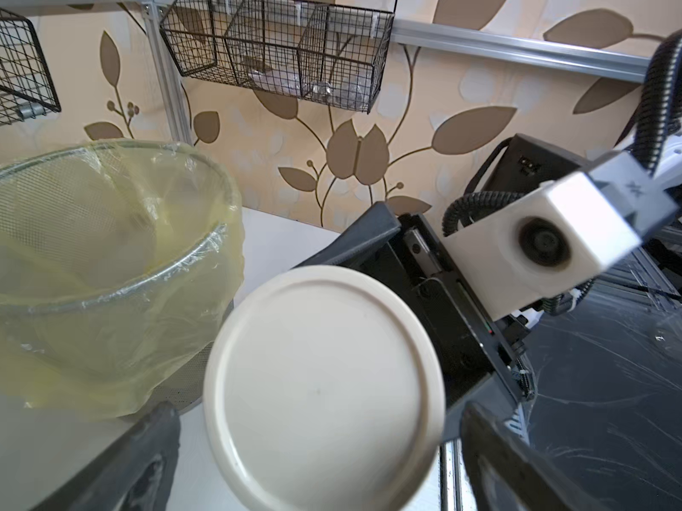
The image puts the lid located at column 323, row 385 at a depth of 9.7 cm.
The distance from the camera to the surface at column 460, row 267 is 17.5 cm.
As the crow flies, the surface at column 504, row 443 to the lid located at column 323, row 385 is 5.2 cm.
